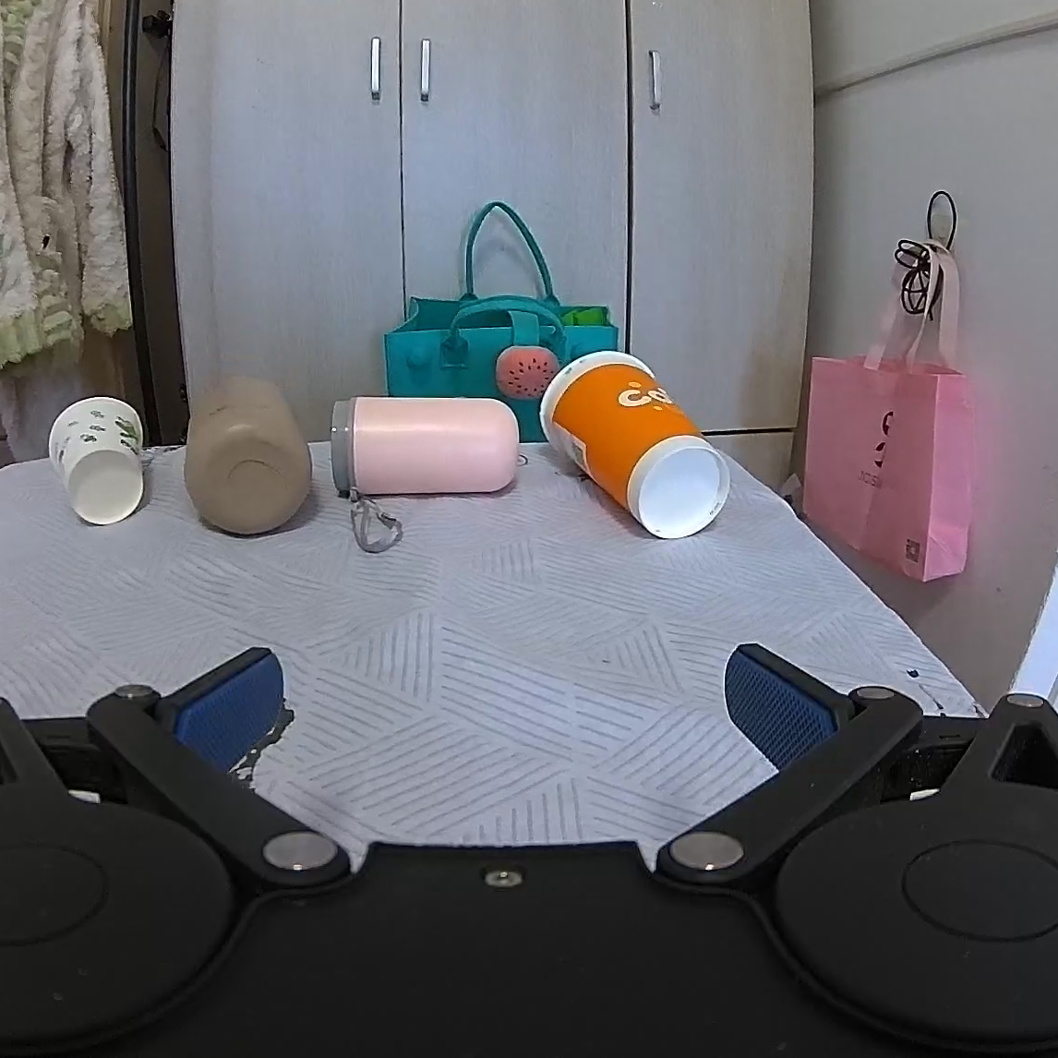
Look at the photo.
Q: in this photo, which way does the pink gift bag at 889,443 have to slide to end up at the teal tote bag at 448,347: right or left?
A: Left.
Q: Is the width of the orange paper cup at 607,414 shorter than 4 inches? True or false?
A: True.
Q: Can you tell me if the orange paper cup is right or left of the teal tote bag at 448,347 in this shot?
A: Right.
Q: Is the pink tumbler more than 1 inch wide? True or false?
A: True.
